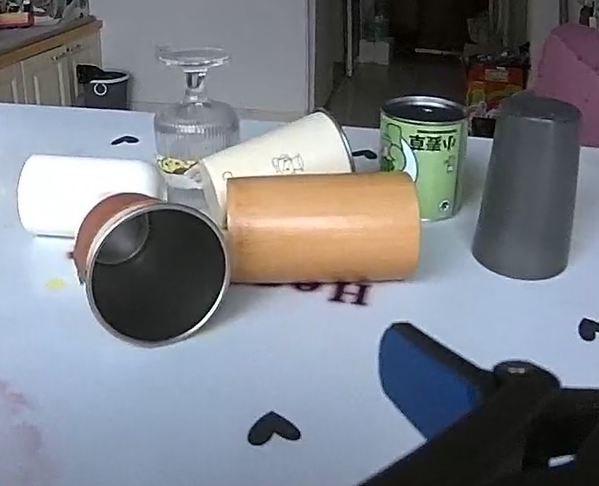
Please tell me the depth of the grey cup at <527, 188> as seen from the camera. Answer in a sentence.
It's 16.2 in away.
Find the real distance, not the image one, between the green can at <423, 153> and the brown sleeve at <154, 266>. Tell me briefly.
Approximately 9.1 in.
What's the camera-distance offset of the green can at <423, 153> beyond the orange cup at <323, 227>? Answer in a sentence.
The green can at <423, 153> sits 3.7 in further back.
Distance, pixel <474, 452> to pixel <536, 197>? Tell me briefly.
About 14.6 in.
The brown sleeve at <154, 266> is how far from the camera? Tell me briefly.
Depth: 14.3 in.
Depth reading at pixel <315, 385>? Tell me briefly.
Estimated at 13.3 in.
